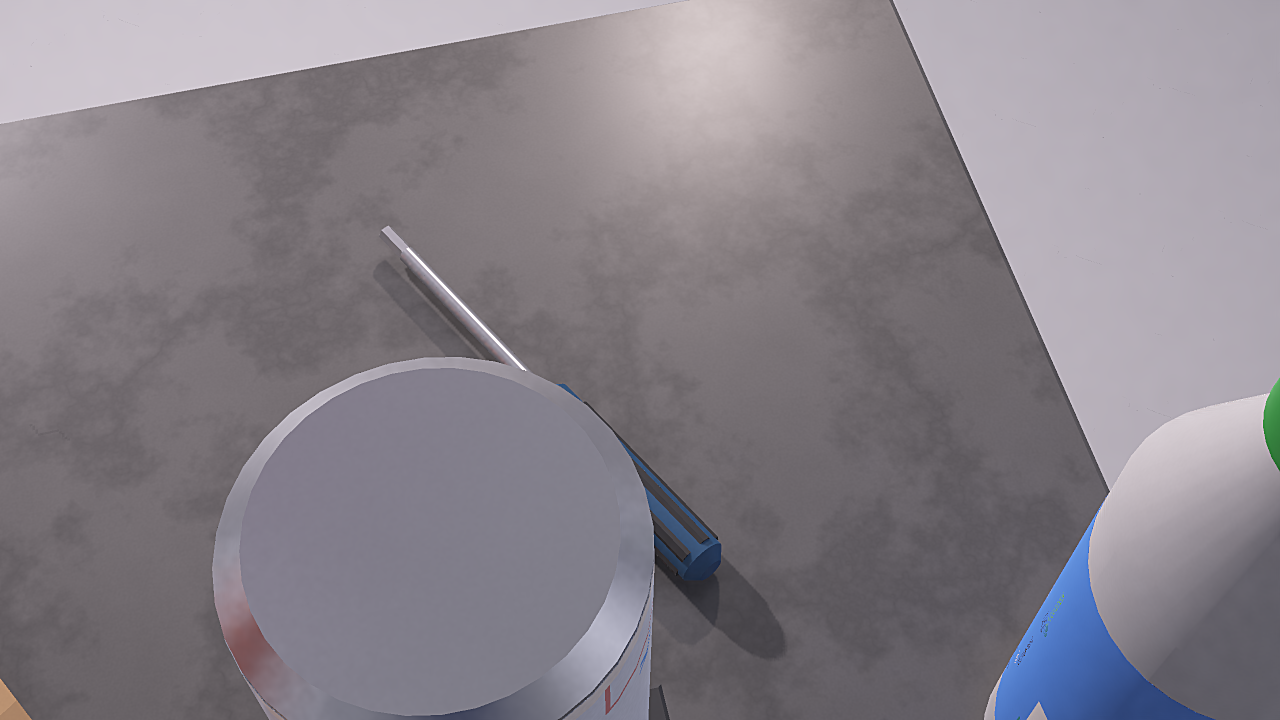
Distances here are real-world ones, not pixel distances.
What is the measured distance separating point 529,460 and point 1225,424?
5.20 inches

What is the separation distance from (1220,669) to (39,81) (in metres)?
1.527

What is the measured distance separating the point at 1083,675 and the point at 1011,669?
54mm

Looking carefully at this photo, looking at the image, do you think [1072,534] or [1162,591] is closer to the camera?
[1162,591]

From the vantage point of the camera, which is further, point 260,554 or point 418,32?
point 418,32

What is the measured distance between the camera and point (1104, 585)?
287 mm

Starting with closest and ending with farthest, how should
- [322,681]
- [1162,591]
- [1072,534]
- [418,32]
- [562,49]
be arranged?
[322,681] → [1162,591] → [1072,534] → [562,49] → [418,32]

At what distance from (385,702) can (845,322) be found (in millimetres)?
283

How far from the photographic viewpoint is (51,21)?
162.8cm

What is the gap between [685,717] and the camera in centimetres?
38.6

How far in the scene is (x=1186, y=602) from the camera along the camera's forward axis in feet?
0.875

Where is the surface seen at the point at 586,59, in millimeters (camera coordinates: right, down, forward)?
(-16, -92, 492)

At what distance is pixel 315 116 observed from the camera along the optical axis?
0.479 metres

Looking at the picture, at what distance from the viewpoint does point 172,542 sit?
1.339ft

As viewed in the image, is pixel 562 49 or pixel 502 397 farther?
pixel 562 49

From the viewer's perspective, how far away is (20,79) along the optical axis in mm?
1589

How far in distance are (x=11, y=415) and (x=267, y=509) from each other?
0.266m

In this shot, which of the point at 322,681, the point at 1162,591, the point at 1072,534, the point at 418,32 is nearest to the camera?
the point at 322,681

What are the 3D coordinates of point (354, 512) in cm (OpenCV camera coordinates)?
(-3.4, 1.8, 19.0)

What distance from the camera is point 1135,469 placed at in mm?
284

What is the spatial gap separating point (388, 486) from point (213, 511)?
0.773ft

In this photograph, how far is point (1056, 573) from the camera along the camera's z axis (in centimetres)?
40.6

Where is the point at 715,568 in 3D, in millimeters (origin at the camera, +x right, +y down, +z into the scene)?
(19, 52, 400)
